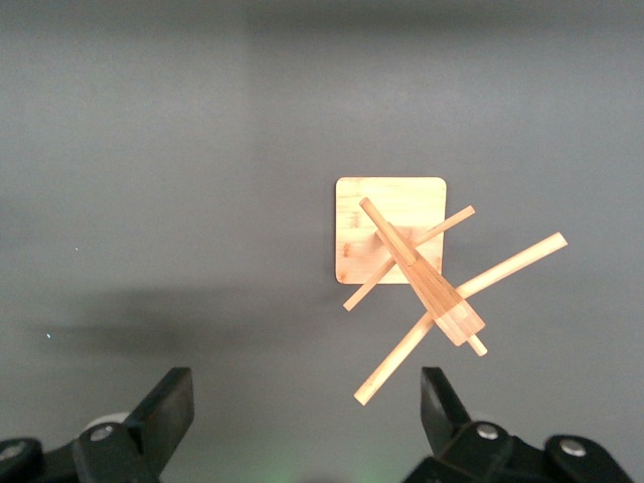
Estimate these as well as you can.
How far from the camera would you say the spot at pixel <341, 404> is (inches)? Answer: 25.4 in
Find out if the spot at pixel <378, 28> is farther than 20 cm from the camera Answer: yes
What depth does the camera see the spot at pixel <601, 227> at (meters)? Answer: 0.585 m
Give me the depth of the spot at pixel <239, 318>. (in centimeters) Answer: 61.6 cm
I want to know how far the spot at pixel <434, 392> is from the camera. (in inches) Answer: 5.1 in
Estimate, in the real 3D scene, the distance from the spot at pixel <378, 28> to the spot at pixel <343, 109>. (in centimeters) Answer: 11.7 cm
